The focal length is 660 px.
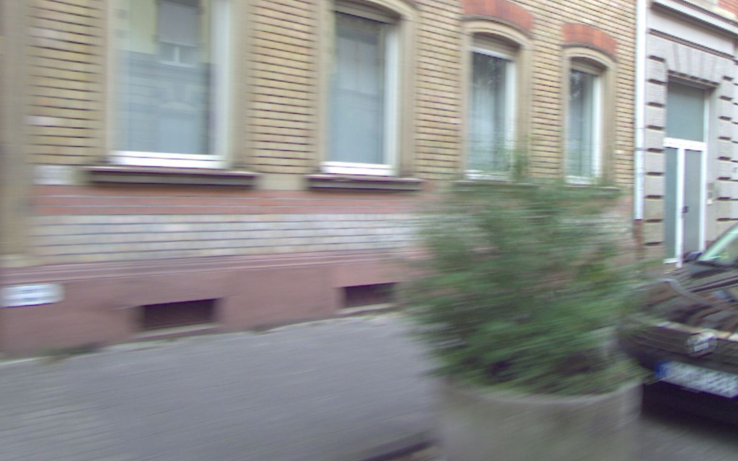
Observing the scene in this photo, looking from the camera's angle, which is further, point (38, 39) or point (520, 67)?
point (520, 67)

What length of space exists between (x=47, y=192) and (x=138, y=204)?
708mm

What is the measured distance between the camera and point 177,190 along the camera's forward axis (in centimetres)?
611

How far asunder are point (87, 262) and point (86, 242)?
0.55 ft

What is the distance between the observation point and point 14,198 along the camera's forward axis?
5336 millimetres

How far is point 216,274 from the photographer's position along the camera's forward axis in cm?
623

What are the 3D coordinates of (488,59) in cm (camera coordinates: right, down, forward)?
(169, -232, 911)

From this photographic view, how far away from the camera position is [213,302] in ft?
20.9

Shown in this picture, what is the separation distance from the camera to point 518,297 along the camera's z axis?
8273mm

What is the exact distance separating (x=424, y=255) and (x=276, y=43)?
159 inches

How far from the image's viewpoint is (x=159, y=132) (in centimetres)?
657

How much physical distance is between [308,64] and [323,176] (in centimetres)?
112

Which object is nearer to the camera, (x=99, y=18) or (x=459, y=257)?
(x=459, y=257)

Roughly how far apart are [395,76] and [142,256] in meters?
3.47

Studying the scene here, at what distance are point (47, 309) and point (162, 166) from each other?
1518mm

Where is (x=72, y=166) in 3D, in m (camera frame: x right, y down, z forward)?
(-2.40, -0.51, 5.57)

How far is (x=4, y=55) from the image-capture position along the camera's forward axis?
5260 mm

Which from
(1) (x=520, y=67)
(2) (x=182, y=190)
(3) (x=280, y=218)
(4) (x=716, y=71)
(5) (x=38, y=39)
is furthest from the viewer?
(4) (x=716, y=71)

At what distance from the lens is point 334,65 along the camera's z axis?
7597 millimetres

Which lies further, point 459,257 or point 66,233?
point 66,233

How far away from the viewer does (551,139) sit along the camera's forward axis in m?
9.11

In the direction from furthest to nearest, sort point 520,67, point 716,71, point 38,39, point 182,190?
point 716,71 → point 520,67 → point 182,190 → point 38,39

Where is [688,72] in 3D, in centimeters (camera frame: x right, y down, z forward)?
(556, -264, 1092)
